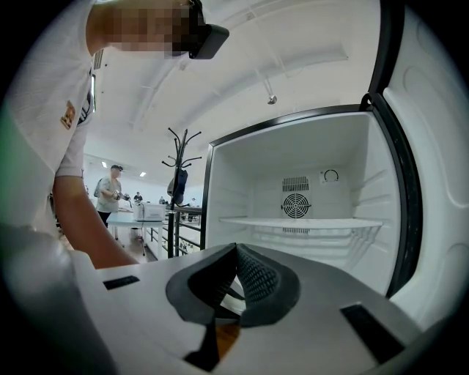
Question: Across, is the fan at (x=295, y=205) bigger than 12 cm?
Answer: no

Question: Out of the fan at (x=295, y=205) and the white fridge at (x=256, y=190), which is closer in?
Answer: the fan

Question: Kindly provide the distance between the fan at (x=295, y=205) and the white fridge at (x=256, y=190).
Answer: 17.1 cm

